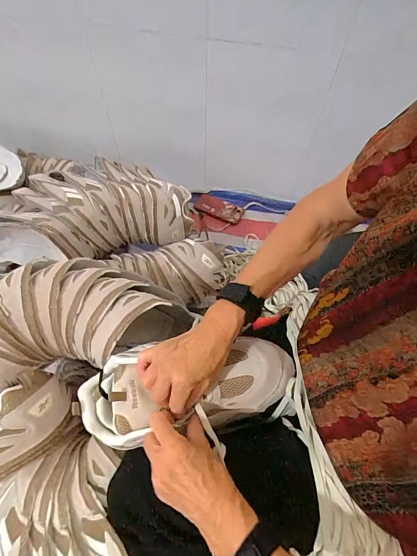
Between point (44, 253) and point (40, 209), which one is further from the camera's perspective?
point (44, 253)

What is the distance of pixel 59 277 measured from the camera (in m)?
0.444

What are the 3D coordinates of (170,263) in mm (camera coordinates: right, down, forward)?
(-86, -33, 669)

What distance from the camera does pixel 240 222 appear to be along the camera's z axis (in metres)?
0.945

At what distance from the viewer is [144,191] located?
61.7 cm

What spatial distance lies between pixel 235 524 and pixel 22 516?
0.946ft

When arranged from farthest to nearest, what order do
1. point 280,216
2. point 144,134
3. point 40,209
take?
1. point 144,134
2. point 280,216
3. point 40,209

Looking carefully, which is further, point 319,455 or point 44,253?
point 44,253

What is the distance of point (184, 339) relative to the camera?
0.343m

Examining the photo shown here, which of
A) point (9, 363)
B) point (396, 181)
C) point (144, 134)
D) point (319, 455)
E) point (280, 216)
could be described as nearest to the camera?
point (396, 181)

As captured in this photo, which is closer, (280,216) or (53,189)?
(53,189)

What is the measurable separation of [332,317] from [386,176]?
14.9 centimetres

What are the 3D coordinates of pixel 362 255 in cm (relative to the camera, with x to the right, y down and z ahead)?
(14.0, -2.0, 26.6)

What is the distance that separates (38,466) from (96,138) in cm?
98.9

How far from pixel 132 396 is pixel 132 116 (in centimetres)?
89.6

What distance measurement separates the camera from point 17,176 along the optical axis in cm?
75.9

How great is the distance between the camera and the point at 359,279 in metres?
0.280

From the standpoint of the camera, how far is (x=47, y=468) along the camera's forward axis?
395 millimetres

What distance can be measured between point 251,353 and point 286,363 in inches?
2.34

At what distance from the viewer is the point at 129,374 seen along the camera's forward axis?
365 millimetres

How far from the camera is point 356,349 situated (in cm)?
29.4

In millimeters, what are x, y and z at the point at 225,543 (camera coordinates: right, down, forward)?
(15, 231, 254)

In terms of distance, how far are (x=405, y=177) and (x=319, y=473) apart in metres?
0.321
